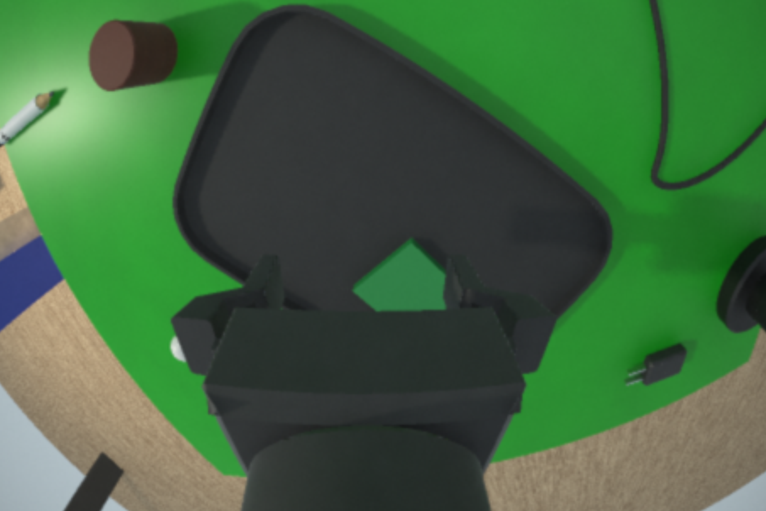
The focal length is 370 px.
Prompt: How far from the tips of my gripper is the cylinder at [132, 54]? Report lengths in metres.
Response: about 0.16 metres

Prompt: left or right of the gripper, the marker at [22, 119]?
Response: left

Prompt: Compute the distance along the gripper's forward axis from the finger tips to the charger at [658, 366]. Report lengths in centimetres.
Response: about 2 centimetres

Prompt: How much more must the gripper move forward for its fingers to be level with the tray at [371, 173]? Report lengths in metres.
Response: about 0.07 metres

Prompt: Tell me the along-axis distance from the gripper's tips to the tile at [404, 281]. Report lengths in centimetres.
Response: about 6 centimetres

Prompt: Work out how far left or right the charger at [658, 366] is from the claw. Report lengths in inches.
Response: 9 inches to the right

